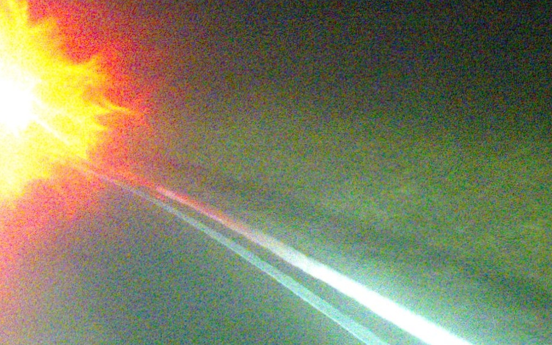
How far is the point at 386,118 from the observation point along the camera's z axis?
26863 mm

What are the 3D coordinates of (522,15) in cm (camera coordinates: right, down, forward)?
(326, -206, 2792)

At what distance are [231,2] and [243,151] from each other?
16.8 metres

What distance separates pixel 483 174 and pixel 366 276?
17.4 feet

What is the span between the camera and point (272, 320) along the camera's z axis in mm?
13374

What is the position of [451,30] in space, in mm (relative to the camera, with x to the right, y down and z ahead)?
(2595, -2094, 31173)

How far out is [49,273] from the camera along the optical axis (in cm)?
1603

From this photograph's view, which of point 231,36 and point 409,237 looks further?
point 231,36

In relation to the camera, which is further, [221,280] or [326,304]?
[221,280]

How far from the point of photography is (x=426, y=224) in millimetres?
19192

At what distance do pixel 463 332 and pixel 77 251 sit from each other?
580cm

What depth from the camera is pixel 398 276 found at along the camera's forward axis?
47.0 feet

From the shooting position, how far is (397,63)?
99.9 feet

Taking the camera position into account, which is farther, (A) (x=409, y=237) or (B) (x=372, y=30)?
(B) (x=372, y=30)

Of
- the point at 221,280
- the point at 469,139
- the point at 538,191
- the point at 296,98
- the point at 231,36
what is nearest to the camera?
the point at 221,280

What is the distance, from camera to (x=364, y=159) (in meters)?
25.0

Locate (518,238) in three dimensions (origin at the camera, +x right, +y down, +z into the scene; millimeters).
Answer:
(1916, 520, 16771)

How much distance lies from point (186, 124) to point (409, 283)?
83.0ft

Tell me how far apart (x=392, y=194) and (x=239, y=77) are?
20.7 m

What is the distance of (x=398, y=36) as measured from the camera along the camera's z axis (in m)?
33.0

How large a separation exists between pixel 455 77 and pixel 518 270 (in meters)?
10.2

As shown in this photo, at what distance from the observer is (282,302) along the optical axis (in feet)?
47.3

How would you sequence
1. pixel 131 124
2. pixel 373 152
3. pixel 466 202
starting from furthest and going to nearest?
pixel 131 124, pixel 373 152, pixel 466 202
